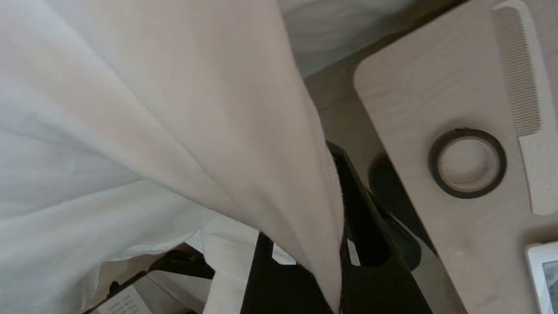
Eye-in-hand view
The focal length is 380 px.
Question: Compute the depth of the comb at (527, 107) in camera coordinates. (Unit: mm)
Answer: Looks like 312 mm.

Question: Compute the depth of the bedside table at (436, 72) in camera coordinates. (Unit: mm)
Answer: Looks like 318 mm.

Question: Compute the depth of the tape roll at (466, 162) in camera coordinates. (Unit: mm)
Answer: Looks like 325 mm.

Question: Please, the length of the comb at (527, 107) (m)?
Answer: I'd guess 0.181 m.

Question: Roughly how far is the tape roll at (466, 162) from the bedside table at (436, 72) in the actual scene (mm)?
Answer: Roughly 81 mm.

